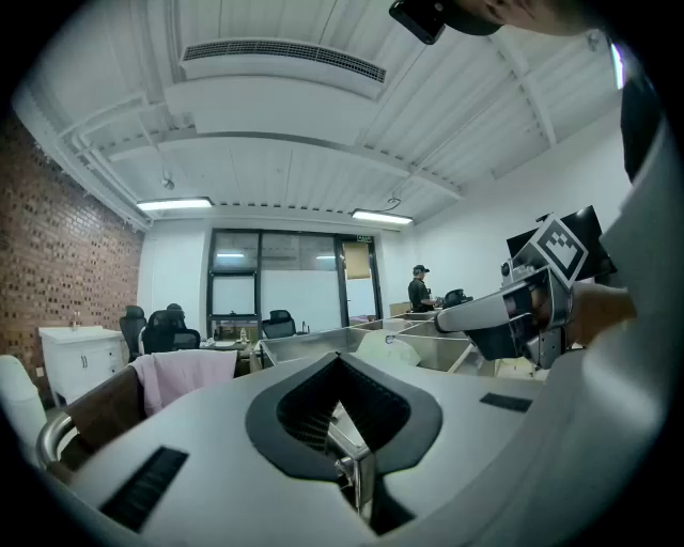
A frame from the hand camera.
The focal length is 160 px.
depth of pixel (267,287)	2.87 m
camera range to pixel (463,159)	1.83 m
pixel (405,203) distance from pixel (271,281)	3.08 m
